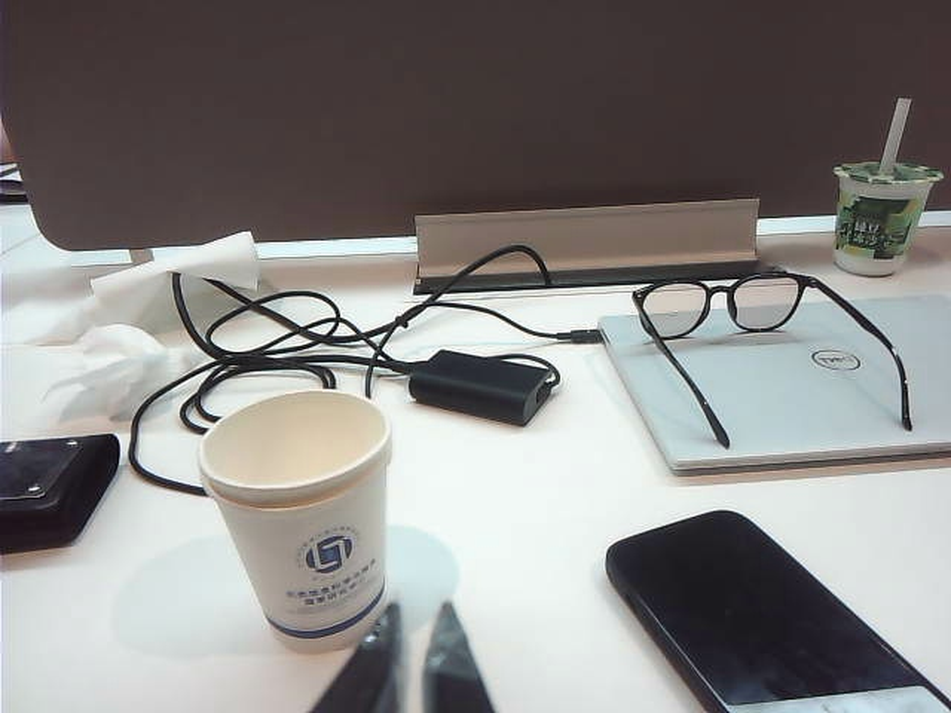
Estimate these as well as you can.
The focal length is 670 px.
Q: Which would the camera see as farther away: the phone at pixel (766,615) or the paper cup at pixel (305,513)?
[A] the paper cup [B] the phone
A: B
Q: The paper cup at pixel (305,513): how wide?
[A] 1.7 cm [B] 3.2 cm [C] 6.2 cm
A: C
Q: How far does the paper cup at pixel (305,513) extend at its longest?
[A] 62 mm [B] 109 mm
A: B
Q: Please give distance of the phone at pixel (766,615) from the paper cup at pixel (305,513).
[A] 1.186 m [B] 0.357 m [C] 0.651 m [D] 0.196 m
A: D
